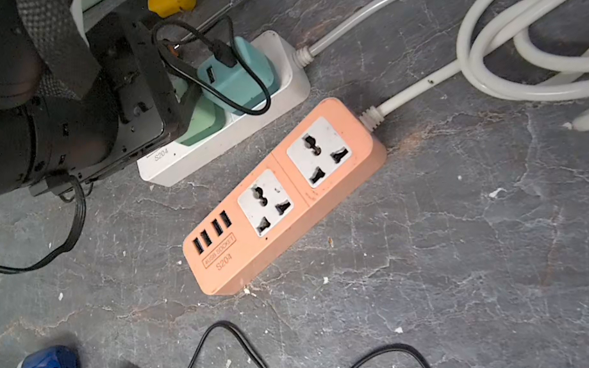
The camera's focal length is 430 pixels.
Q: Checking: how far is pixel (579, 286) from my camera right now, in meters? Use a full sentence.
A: The camera is separated from pixel (579, 286) by 0.262 m.
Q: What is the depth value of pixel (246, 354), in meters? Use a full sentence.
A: Pixel (246, 354) is at a depth of 0.329 m.
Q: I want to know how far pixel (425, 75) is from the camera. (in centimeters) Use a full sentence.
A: Seen from the camera, pixel (425, 75) lies at a depth of 31.0 cm.
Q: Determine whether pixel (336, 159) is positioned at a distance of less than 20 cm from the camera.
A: No.
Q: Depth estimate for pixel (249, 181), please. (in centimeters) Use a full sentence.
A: The distance between the lens and pixel (249, 181) is 31.7 cm.
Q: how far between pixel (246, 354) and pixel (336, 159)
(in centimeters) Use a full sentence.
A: Taking depth into account, pixel (246, 354) and pixel (336, 159) are 15.4 cm apart.
